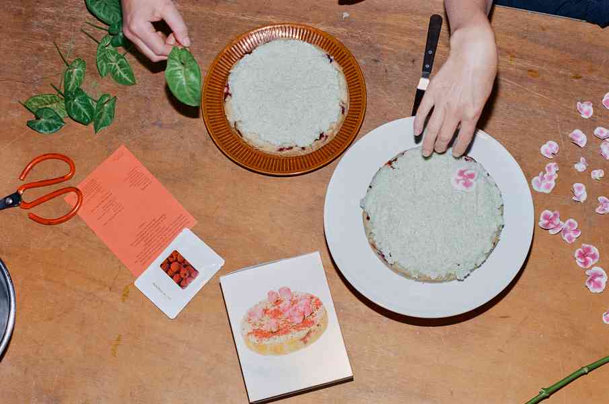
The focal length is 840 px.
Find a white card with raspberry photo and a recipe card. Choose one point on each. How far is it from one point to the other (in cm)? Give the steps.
White card with raspberry photo: at (179, 273), depth: about 113.6 cm
Recipe card: at (130, 210), depth: about 116.4 cm
Offset in the image plane: about 11.2 cm
Depth offset = 116.4 - 113.6 = 2.8 cm
Distance = sqrt(offset in the image plane^2 + depth offset^2) = sqrt(11.2^2 + 2.8^2) = 11.5 cm
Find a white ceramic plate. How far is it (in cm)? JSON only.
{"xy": [402, 287], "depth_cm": 107.5}
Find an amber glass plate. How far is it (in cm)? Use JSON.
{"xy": [255, 155], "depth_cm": 112.9}
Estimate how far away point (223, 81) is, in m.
1.160
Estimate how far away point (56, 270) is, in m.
1.154
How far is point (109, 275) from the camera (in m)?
1.148
